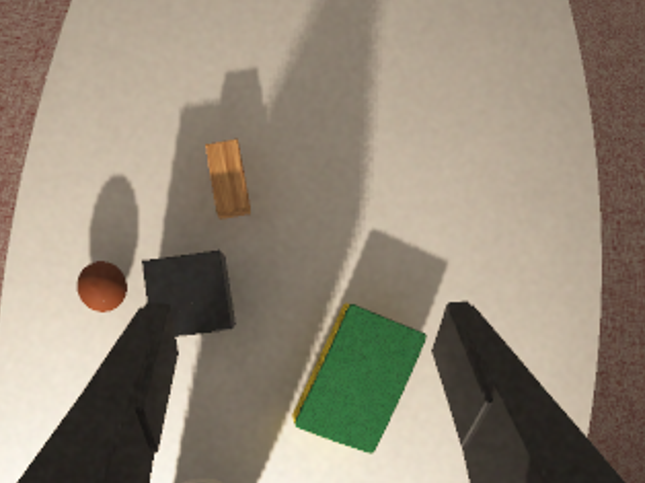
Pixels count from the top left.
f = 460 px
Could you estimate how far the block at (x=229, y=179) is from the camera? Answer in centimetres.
36.5 centimetres.
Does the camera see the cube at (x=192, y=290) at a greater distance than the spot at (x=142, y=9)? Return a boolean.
False
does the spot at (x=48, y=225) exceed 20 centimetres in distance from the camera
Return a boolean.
True
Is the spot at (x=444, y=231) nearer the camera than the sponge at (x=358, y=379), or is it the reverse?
The sponge at (x=358, y=379).
